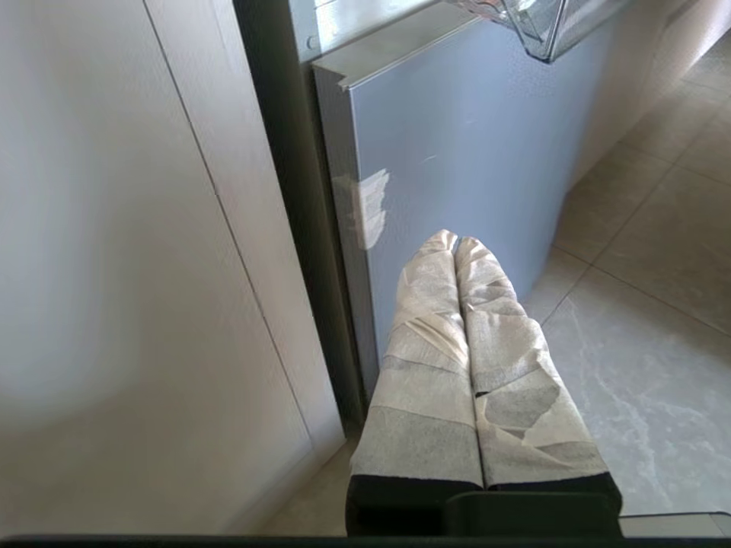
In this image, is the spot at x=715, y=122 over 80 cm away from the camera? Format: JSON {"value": true}
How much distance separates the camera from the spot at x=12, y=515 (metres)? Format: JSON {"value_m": 0.489}
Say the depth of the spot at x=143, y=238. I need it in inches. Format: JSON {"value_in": 17.5}
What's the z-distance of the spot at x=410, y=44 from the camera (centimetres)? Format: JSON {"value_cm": 45.8}
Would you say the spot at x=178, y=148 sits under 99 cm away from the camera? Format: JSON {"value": true}
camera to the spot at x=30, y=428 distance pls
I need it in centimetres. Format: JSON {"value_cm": 45.6}
